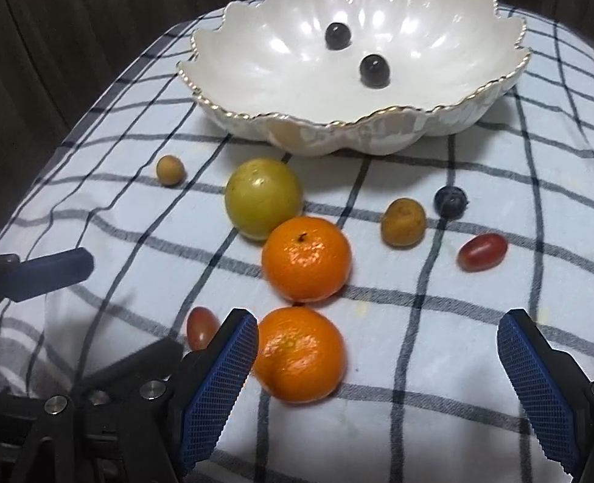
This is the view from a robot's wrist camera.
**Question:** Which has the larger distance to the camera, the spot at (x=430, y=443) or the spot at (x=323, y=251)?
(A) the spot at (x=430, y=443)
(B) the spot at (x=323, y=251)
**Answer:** (B)

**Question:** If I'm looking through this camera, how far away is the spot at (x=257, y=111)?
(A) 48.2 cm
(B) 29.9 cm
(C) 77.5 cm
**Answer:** (B)

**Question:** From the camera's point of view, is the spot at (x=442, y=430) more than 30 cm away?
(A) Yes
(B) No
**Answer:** (B)

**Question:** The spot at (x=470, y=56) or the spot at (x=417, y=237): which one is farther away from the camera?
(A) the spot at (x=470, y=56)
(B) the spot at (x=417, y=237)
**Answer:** (A)

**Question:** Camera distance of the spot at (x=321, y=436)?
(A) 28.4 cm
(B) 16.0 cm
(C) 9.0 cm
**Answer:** (B)

